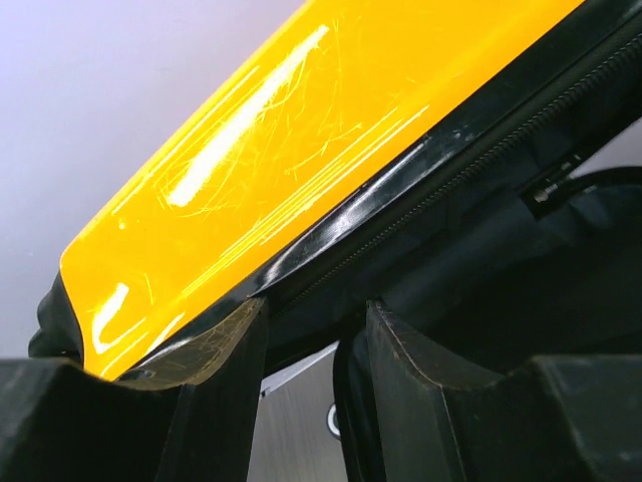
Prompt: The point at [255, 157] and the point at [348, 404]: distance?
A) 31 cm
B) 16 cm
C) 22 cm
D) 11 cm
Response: A

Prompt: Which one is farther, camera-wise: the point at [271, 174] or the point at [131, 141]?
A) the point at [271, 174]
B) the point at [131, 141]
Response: B

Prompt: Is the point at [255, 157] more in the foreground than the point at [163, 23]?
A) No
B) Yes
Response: B

